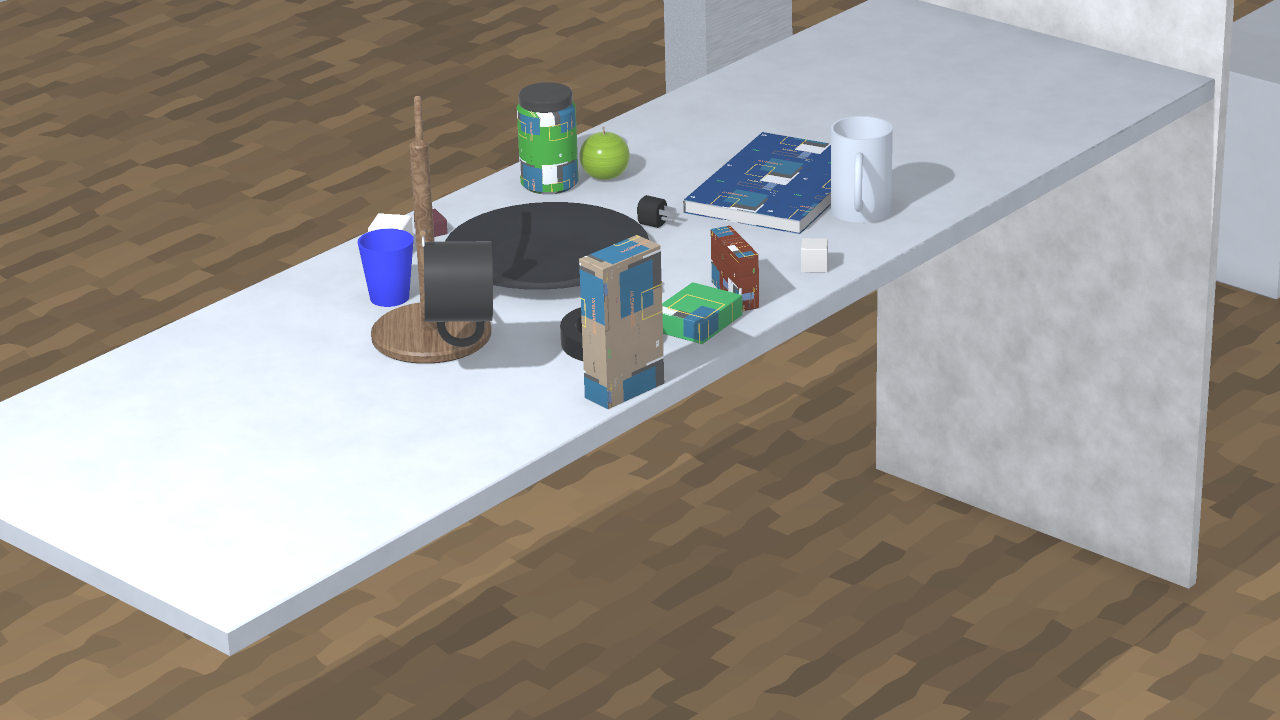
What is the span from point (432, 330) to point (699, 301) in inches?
12.27

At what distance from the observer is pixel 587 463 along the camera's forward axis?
16.184 ft

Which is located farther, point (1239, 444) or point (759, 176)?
point (1239, 444)

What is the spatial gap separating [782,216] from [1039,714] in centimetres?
91.5

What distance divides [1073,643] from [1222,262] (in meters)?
1.241

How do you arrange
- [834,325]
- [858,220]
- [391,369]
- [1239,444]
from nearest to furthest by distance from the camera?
[391,369] → [858,220] → [1239,444] → [834,325]

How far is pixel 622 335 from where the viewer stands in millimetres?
3349

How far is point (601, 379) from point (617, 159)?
602mm

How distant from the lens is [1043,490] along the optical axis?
15.309ft

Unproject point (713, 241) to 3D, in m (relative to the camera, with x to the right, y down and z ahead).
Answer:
(0.087, -0.141, 3.617)

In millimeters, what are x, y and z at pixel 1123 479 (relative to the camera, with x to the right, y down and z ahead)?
(721, 178, 4550)

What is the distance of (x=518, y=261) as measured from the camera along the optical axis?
3710mm

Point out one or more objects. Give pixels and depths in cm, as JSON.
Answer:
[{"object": "plug", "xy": [654, 211], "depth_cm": 377.5}, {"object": "block", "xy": [814, 255], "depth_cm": 365.8}]

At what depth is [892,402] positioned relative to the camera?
15.790ft

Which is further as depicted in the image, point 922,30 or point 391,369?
point 922,30

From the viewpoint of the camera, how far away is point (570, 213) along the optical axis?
3804mm

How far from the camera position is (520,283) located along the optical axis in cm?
364.4

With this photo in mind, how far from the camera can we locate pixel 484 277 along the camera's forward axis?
335.5cm
